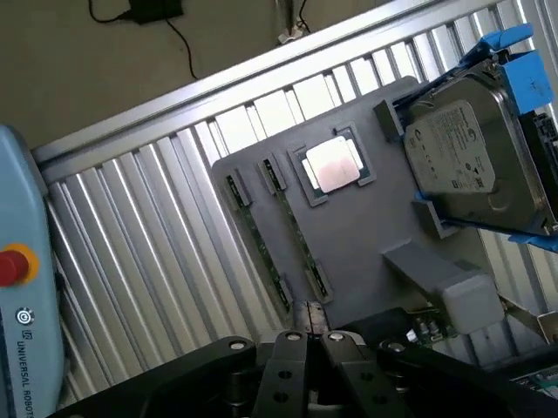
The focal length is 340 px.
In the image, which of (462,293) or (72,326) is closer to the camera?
(462,293)

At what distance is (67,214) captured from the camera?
1.119 feet

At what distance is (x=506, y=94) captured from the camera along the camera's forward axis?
16.6cm

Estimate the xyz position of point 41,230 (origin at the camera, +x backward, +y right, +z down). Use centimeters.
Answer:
(-30.0, -20.9, 1.5)

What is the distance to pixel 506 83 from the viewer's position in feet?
0.54

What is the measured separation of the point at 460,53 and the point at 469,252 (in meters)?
0.19

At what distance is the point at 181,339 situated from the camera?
13.70 inches

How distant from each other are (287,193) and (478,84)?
0.590 ft

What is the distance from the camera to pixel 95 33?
1.16m

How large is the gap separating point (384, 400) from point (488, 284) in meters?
0.15

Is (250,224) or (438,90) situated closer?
(438,90)

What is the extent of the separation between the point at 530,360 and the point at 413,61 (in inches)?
11.95

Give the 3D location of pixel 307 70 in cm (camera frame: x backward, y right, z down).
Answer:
(-32.0, 2.7, -13.3)

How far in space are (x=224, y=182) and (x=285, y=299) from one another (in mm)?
123

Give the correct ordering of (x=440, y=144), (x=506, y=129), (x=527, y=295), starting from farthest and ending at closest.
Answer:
1. (x=527, y=295)
2. (x=440, y=144)
3. (x=506, y=129)

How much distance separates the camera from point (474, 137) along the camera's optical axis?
20.2cm

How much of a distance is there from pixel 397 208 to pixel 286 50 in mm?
181

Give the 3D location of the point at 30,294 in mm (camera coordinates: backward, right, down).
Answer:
(-304, -221, 73)

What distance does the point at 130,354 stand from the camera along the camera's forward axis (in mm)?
352

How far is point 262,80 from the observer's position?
32.3cm

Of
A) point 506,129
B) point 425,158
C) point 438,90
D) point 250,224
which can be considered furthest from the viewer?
point 250,224

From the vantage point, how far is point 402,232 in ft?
1.06

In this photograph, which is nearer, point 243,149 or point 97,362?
point 243,149
